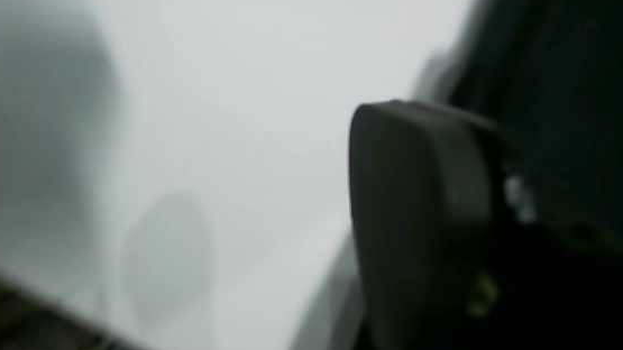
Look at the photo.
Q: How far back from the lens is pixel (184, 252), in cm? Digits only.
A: 19.6
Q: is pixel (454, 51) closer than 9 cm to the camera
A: No.
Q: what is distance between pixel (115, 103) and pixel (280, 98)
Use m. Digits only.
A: 0.055
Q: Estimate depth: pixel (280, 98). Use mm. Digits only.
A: 201
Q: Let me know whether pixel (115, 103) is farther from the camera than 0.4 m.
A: No.
